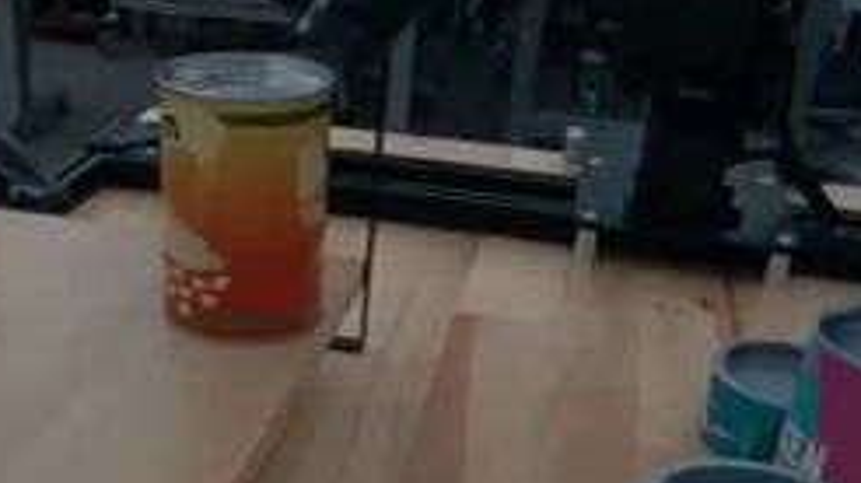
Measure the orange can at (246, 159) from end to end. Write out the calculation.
True size ≈ 11.0 cm
Opposite edges: (246, 54), (246, 337)
Apparent size = 337 - 54 = 283 px
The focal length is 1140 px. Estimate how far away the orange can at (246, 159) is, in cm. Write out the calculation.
Distance = focal length * true size / apparent size = 1140 * 11.0 / 283 = 44.3 cm
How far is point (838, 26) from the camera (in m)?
2.46
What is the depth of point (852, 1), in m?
2.40
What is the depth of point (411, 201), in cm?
69.5
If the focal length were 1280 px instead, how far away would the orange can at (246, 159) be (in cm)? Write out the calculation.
Distance = focal length * true size / apparent size = 1280 * 11.0 / 283 = 49.8 cm
